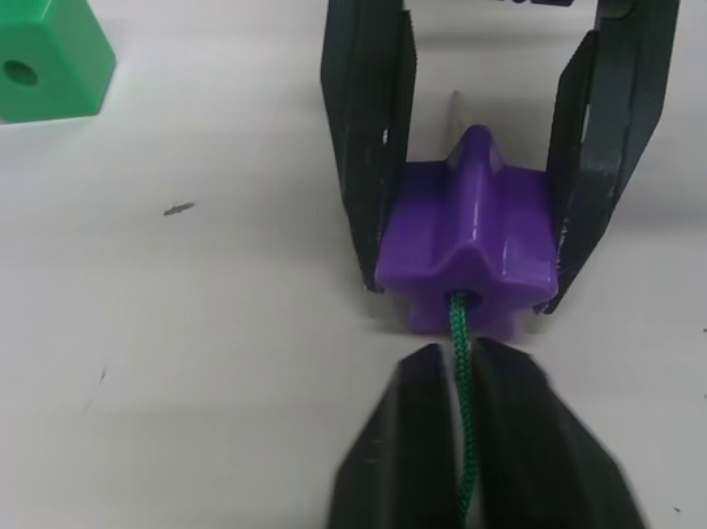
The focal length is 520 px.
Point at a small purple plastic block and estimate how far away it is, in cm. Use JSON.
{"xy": [468, 227], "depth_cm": 8.6}
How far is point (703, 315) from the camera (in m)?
0.11
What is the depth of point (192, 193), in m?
0.13
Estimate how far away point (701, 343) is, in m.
0.10
